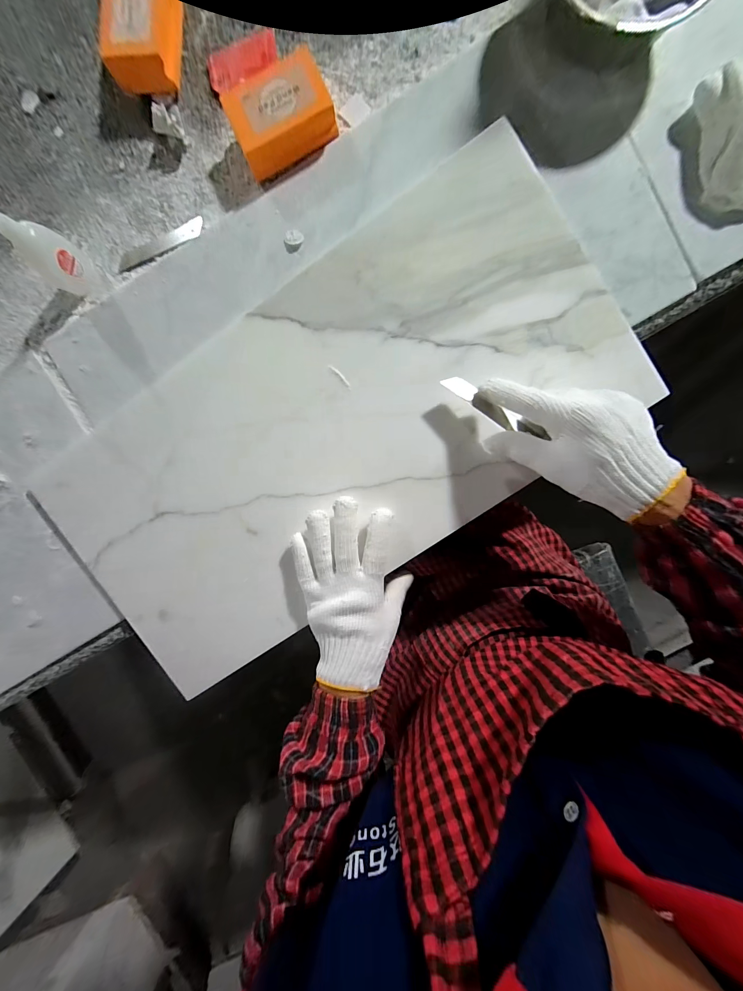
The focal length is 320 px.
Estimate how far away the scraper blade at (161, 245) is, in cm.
33.9
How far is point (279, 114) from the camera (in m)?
0.287
